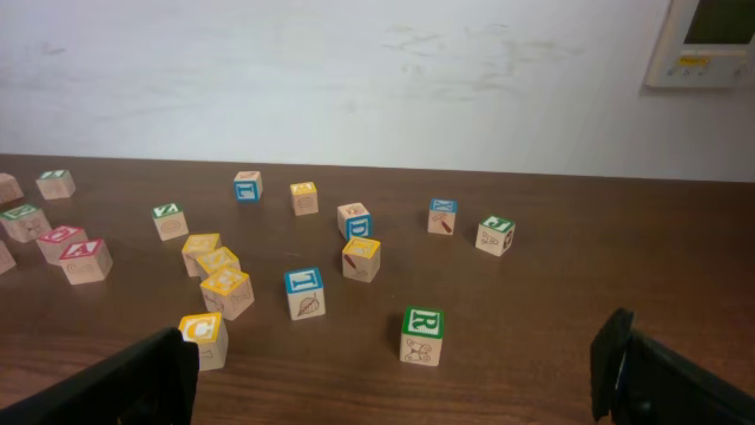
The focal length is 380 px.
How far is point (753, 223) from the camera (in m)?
0.499
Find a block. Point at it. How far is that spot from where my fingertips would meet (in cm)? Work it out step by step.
Where the fingertips would meet: pixel (373, 352), depth ≈ 9.5 cm
Block: pixel (422, 325), depth ≈ 28.8 cm
Ahead = object depth - fingertip depth = 28.8 - 9.5 = 19.3 cm
Right of the fingertips ≈ 3.7 cm
Down from the fingertips ≈ 5.1 cm
Distance = √(ahead² + right² + down²) = √(19.3² + 3.7² + 5.1²) = 20.3 cm
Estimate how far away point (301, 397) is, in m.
0.269
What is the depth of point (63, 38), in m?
0.570
